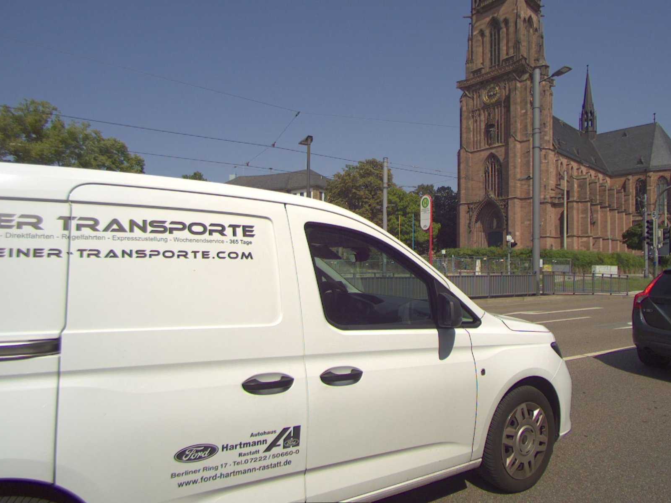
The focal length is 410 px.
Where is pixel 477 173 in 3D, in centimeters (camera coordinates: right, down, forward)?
(2491, -1324, 7246)

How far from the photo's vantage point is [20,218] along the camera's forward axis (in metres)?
1.50

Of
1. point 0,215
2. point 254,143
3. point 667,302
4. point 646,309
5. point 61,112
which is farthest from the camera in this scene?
point 646,309

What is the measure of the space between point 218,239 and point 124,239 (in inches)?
14.4

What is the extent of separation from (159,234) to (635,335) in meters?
5.95

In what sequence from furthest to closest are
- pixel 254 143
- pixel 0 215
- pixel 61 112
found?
pixel 254 143, pixel 61 112, pixel 0 215

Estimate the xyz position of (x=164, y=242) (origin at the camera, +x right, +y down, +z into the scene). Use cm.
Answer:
(-69, -3, 167)

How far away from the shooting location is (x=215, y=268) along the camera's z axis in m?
1.70

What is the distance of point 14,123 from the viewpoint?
63.7 inches

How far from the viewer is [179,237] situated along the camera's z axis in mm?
1712

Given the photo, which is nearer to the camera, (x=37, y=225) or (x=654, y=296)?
(x=37, y=225)

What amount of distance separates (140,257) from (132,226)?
0.13 m

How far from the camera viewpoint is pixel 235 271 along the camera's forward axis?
1752 millimetres

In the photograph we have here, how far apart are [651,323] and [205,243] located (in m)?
5.77

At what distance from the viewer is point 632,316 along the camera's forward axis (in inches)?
214

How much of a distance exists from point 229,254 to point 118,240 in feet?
1.46

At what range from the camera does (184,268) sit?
1660mm

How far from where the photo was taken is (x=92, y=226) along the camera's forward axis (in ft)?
5.29

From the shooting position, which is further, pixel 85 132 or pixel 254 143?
pixel 254 143

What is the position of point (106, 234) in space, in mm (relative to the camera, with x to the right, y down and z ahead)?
(-882, -64, 1604)

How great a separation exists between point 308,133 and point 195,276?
3.02ft

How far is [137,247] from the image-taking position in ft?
5.29

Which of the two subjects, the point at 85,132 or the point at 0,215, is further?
the point at 85,132
